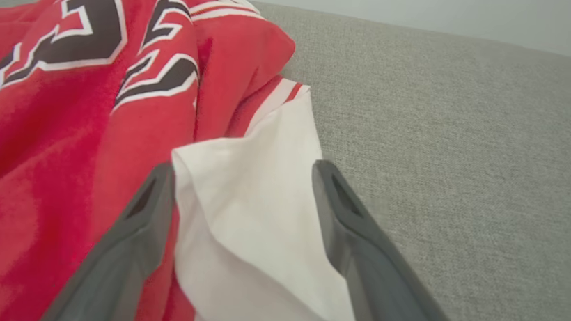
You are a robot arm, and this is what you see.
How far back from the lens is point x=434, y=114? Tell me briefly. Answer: Point x=434, y=114 has a depth from the camera of 21.1 cm.
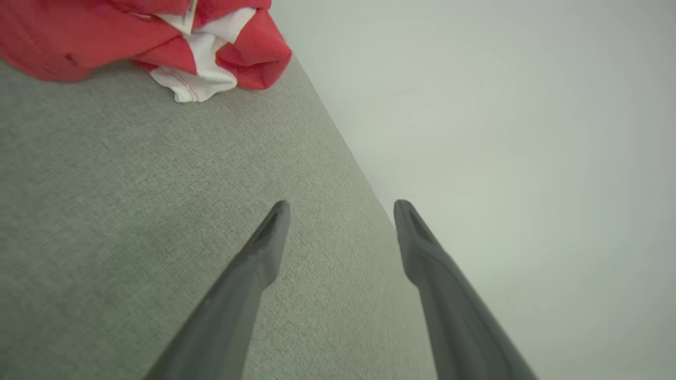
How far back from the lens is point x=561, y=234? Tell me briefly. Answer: Point x=561, y=234 has a depth from the camera of 63.3 cm.
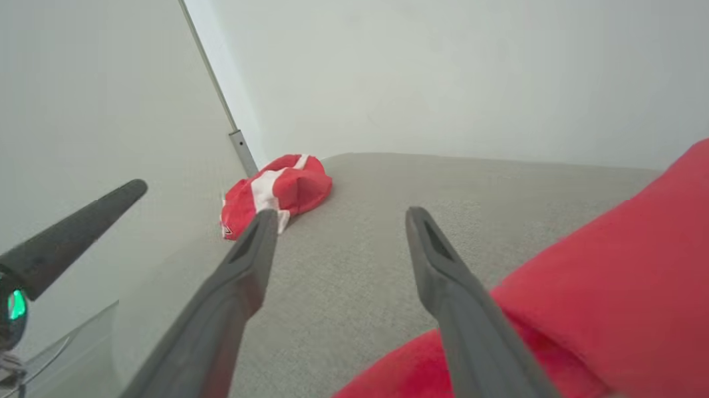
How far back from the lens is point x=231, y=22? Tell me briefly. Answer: Point x=231, y=22 has a depth from the camera of 101.9 cm.
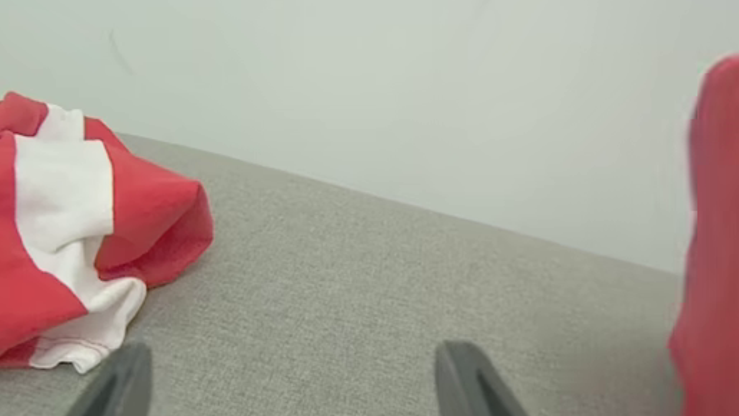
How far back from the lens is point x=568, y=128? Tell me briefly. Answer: Point x=568, y=128 has a depth from the camera of 65.1 cm.
